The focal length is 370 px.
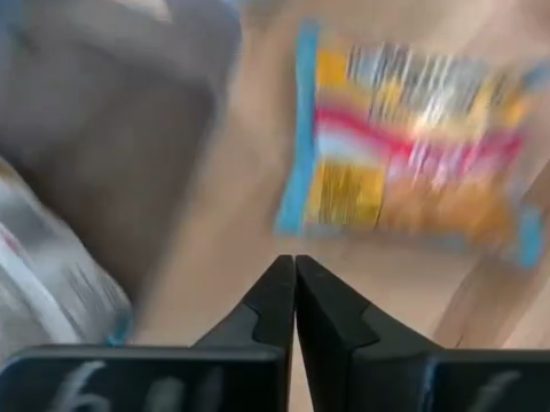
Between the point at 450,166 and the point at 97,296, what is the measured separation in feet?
0.637

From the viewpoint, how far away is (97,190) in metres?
0.211

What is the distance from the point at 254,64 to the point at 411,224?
5.19 inches

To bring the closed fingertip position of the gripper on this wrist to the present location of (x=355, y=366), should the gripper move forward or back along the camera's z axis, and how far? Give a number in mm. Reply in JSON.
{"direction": "back", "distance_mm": 51}

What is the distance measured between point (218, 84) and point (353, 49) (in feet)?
0.264

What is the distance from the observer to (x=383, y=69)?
203 mm

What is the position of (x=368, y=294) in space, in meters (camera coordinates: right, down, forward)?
(0.056, 0.053, 0.224)

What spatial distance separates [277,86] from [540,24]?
0.601ft

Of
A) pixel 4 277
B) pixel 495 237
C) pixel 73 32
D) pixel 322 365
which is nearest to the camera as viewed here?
pixel 322 365

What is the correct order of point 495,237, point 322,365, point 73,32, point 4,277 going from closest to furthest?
point 322,365 → point 4,277 → point 495,237 → point 73,32

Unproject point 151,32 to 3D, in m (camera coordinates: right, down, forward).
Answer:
(-0.075, -0.105, 0.222)

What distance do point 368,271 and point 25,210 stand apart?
191 millimetres

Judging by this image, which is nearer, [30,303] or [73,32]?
[30,303]

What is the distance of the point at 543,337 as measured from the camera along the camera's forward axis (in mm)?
234

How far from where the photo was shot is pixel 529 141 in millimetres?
244

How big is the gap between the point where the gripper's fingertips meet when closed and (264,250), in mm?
110

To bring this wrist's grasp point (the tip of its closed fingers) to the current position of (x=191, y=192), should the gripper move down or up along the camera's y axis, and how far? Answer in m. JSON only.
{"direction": "up", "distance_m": 0.028}

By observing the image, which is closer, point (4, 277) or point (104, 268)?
point (4, 277)

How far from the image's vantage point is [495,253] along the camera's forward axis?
234 millimetres

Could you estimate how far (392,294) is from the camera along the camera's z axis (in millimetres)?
226

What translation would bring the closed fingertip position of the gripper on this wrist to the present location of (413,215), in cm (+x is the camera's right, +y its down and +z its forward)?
(6.4, -1.5, 8.3)

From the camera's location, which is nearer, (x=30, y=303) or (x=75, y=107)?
(x=30, y=303)

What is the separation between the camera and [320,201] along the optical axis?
196 mm

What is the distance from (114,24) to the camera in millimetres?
219

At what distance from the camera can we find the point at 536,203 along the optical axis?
24.1 centimetres

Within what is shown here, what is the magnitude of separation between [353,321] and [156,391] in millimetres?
41

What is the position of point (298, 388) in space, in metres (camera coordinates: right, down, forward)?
(0.014, 0.106, 0.215)
